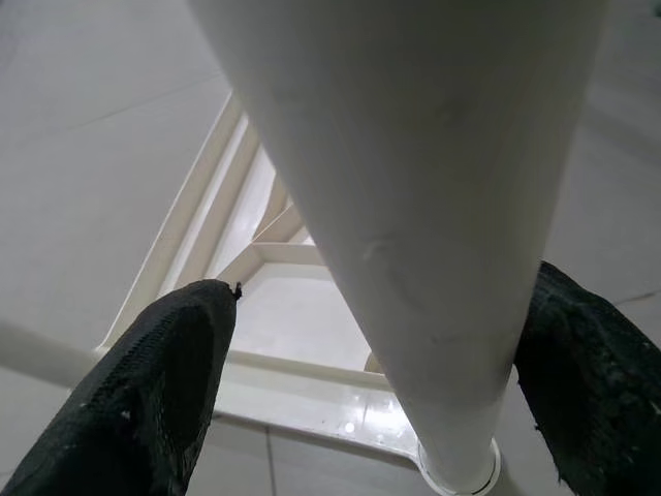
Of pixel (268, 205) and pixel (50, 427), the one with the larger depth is pixel (268, 205).
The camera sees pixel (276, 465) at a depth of 351 millimetres.
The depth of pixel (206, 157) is 531 millimetres.
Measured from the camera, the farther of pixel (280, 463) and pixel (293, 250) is pixel (293, 250).
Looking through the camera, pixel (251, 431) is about 370 millimetres away.
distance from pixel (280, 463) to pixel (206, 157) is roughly 365 millimetres
